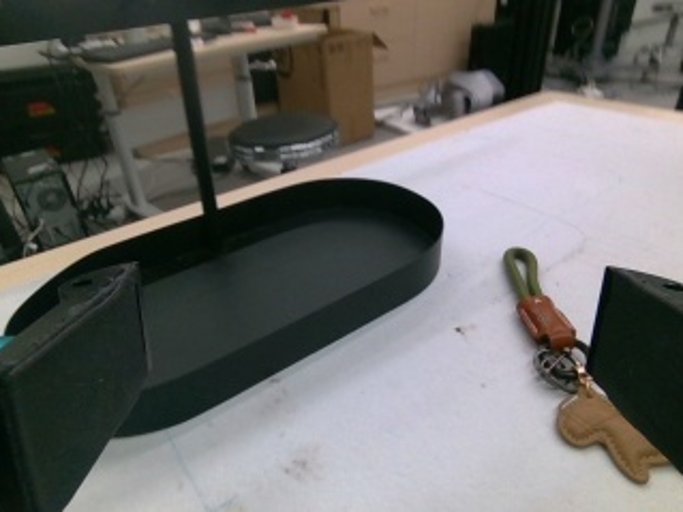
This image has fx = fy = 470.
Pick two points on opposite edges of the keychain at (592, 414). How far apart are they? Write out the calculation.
Actual size ≈ 11.0 cm
Edges: (518, 300), (636, 481)
Size in pixels = sqrt((636 - 518)^2 + (481 - 300)^2) = 216 px
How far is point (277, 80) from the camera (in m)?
2.49
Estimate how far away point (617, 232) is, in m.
0.36
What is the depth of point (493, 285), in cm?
31.6
